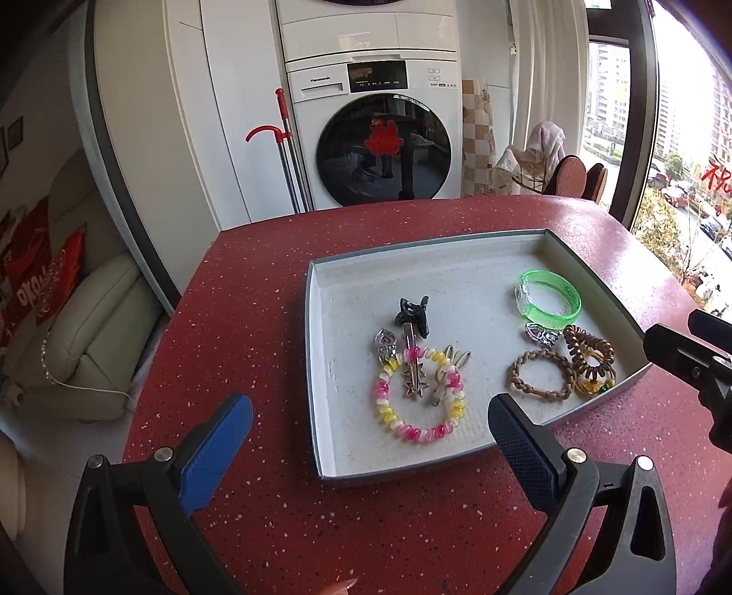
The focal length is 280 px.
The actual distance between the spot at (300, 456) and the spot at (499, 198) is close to 19.0 in.
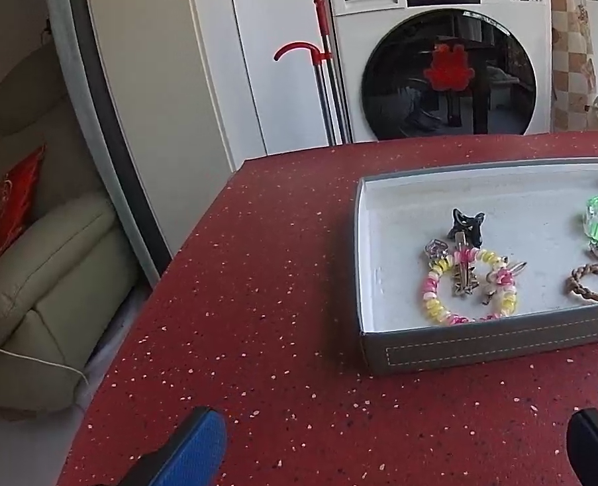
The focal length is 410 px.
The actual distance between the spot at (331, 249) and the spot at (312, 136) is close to 35.8 in.
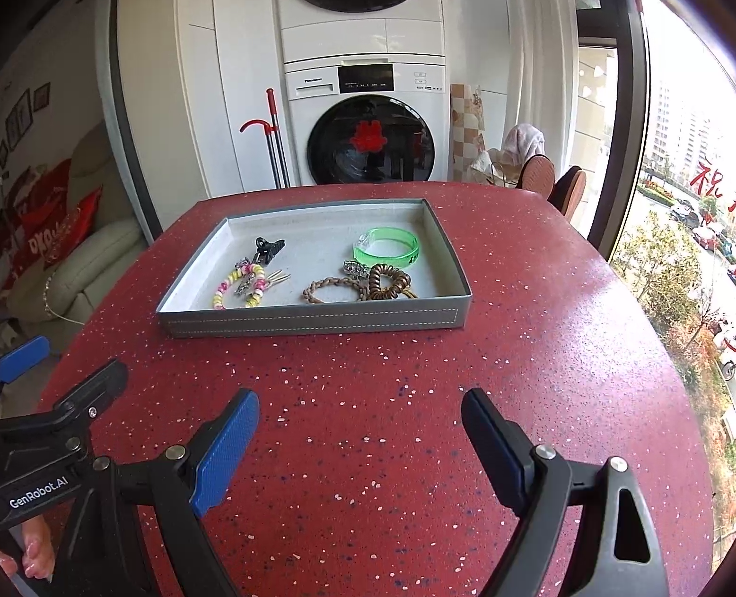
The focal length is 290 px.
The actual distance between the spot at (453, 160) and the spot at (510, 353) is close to 43.8 in.
